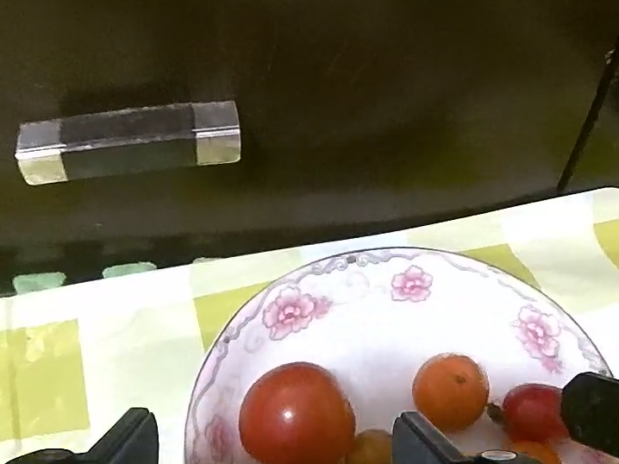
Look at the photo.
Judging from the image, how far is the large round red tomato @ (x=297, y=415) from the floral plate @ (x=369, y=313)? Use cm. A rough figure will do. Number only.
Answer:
8
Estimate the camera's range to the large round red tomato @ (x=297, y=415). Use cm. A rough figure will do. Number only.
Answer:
23
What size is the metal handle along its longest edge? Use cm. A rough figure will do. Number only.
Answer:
9
